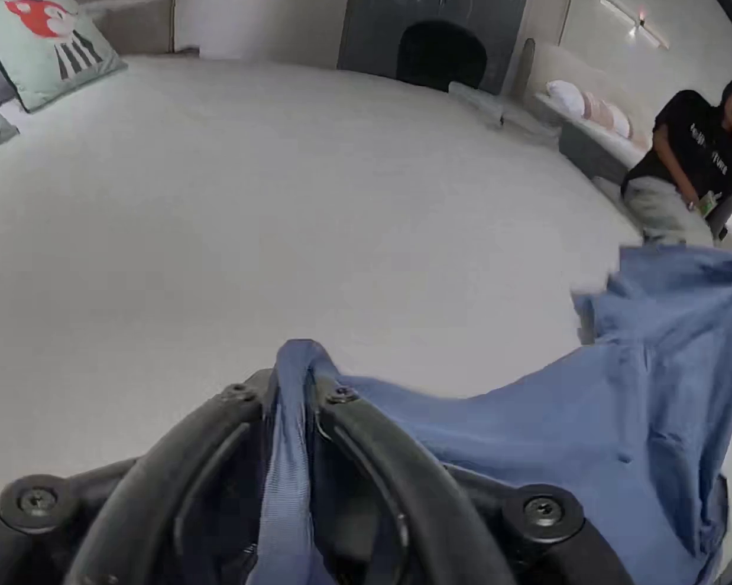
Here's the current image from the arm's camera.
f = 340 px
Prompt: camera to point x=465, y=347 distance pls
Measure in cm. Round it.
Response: roughly 32 centimetres

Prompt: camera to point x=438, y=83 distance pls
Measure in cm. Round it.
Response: roughly 154 centimetres

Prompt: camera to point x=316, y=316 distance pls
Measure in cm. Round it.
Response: roughly 30 centimetres

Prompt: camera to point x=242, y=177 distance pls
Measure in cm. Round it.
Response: roughly 41 centimetres

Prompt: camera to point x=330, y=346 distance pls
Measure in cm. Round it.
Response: roughly 28 centimetres

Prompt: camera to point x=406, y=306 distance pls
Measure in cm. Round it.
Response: roughly 33 centimetres

